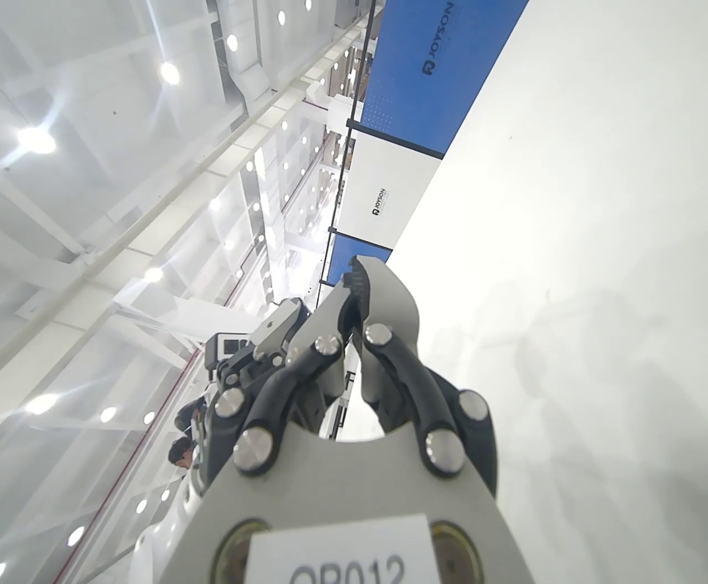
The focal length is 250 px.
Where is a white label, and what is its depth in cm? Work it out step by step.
Location: (391, 550)
Opposite edges: (249, 549), (432, 549)
Apparent size = 432 - 249 = 183 px
True size ~ 3.4 cm
Distance = focal length * true size / apparent size = 250 * 3.4 / 183 = 4.6 cm
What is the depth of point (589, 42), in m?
0.165
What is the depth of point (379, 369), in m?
0.085
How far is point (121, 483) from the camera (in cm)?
464.3
